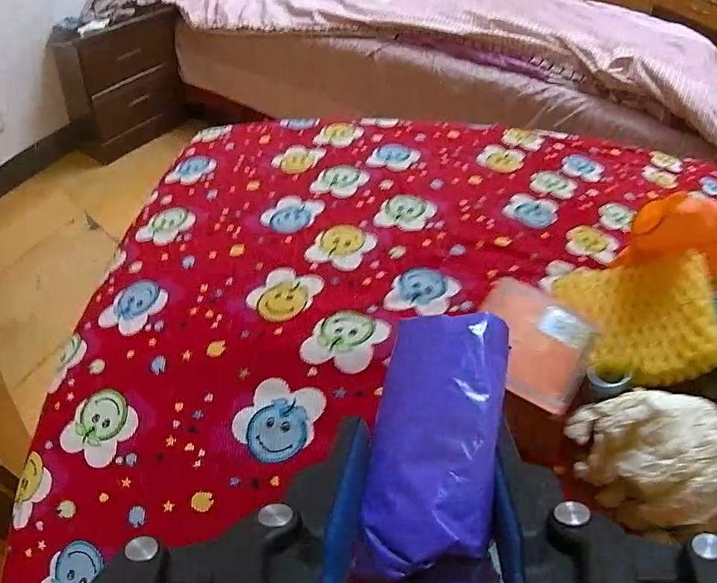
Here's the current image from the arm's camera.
Find a bed. Give the pixel, then the depth in mm. (436, 44), 976 mm
Which one is more in the foreground, the red smiley-flower cloth located at (255, 267) or pixel (206, 488)? Checking the red smiley-flower cloth located at (255, 267) against pixel (206, 488), the one with less depth is pixel (206, 488).
